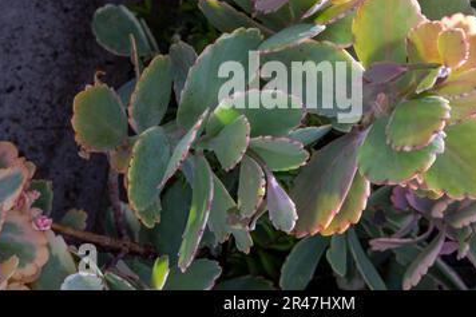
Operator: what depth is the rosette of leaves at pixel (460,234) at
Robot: about 0.687 meters
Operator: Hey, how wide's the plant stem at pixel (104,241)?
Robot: about 0.006 meters
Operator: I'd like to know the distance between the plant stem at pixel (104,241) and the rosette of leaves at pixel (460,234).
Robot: about 0.212 meters
